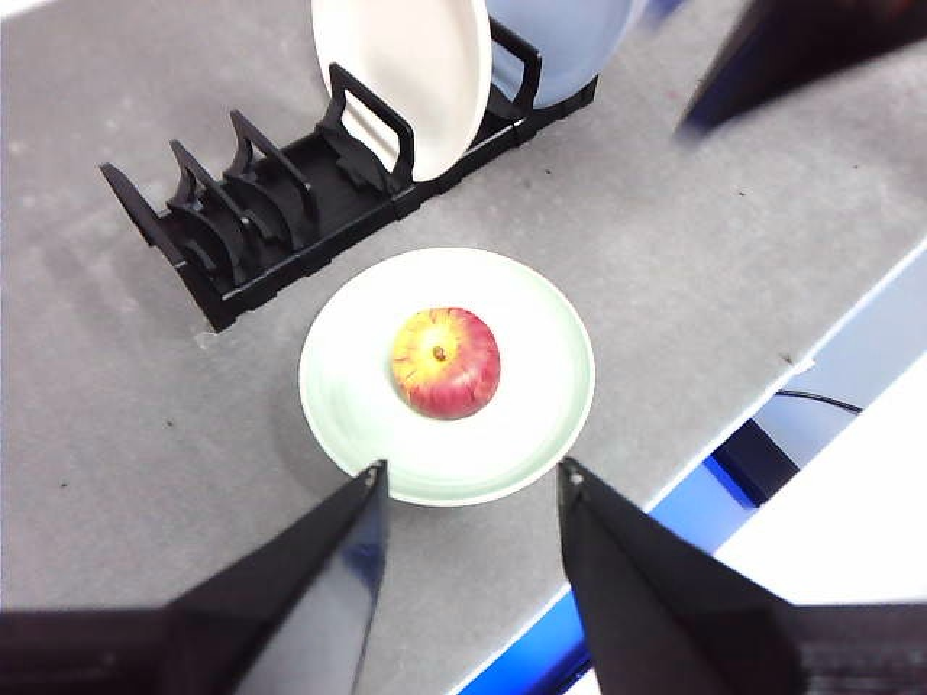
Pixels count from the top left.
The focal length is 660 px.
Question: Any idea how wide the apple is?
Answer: About 69 mm.

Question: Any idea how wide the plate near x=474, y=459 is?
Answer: About 200 mm.

